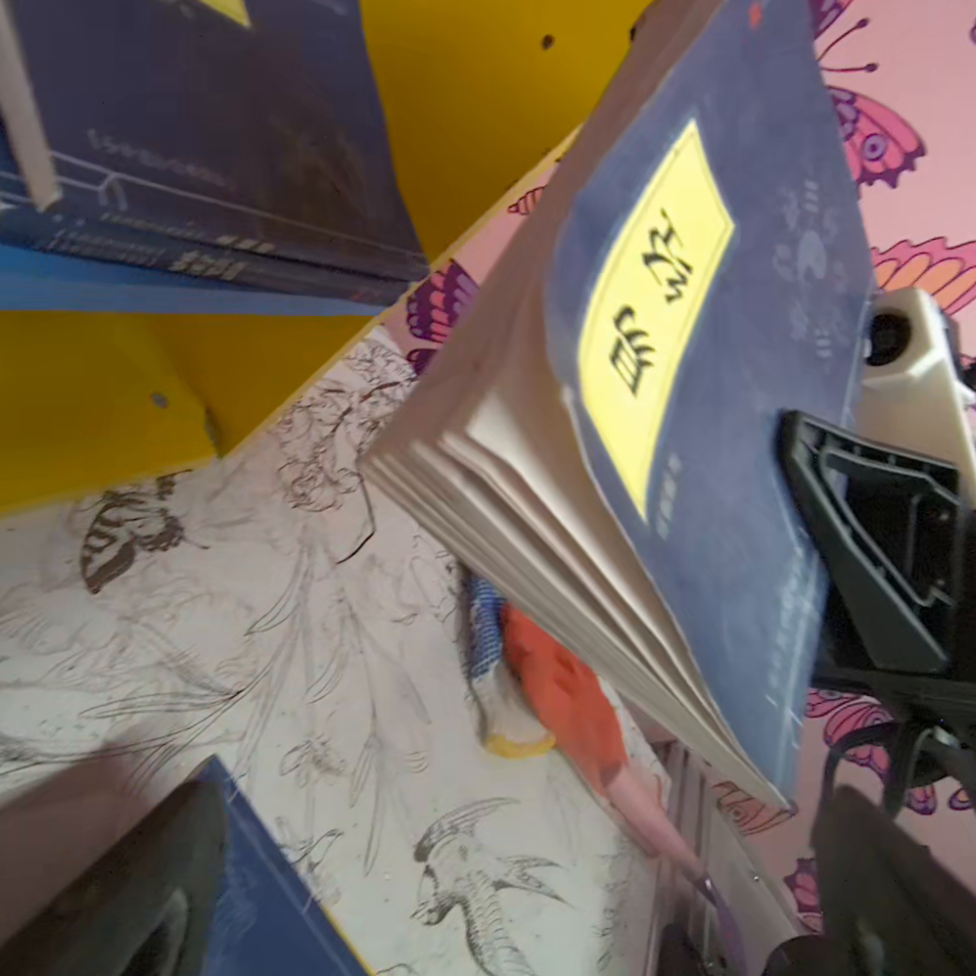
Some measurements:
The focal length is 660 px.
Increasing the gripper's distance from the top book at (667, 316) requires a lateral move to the left.
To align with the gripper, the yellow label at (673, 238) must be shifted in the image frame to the left.
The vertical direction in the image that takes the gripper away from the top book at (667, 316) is down.
